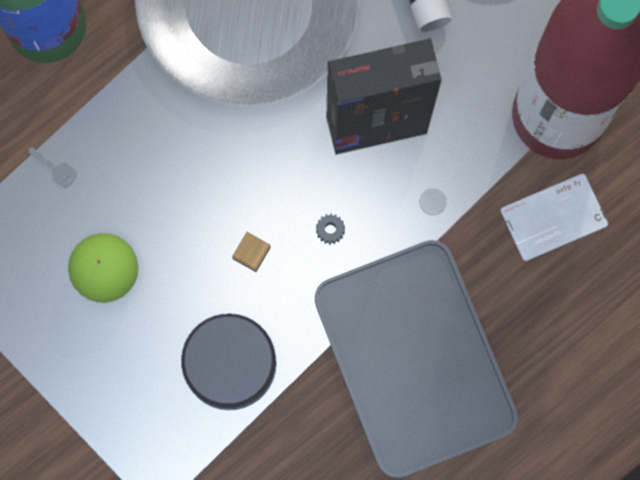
Q1. From the camera's point of view, which is nearer: the bottle at (578,76) or the spot at pixel (223,32)?
A1. the bottle at (578,76)

Q2. If you measured straight from the gear at (330,222) to the bottle at (578,76) with a ruler, what would you get?
A2. 0.30 m

Q3. What is the distance between the block at (251,252) and the coin at (433,201), measured point to point?
A3. 0.18 m

Q4. Please determine how far apart the spot at pixel (232,6) and the spot at pixel (81,284) are.
A4. 0.31 m

Q5. what depth is the gear at (330,222) at
A5. 1.48 m

Q6. Tell me how far into the scene the coin at (433,201) sits, measured from the camera.
A6. 1.50 m

Q7. Any idea how far the spot at pixel (637,96) is from the spot at pixel (183,466)?
A7. 0.54 m

Q8. how far apart the spot at pixel (631,111) and the spot at pixel (223,32)
A8. 0.39 m

